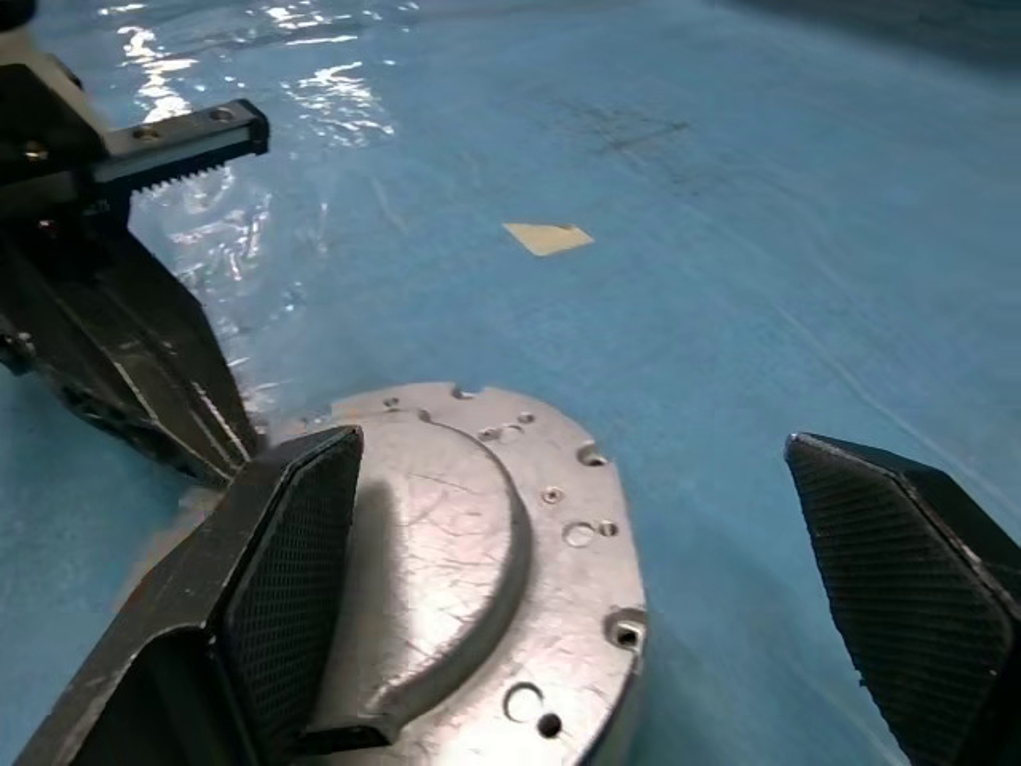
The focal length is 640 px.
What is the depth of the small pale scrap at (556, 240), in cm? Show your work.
Real size ≈ 3.1 cm
Endpoints: (518, 239), (592, 242)
Size in the image = √((592 − 518)² + (242 − 239)²) = 74 px
Depth = focal length × real size ÷ size in the image = 640 × 3.1 ÷ 74 = 26.8 cm
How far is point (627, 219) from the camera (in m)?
0.275
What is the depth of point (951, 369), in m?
0.204
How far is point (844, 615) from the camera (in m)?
0.088
